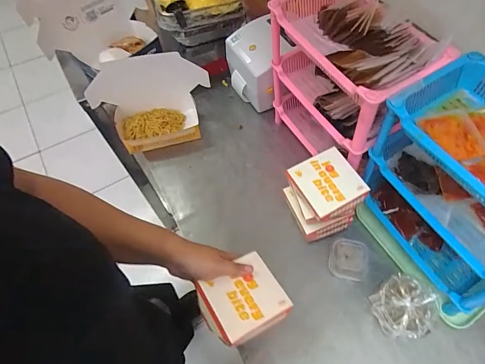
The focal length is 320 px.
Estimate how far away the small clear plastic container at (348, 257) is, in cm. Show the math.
Edges: (349, 239), (349, 280)
Real size ≈ 8.5 cm
Apparent size = 280 - 239 = 41 px
Distance = focal length × real size / apparent size = 320 × 8.5 / 41 = 66.3 cm
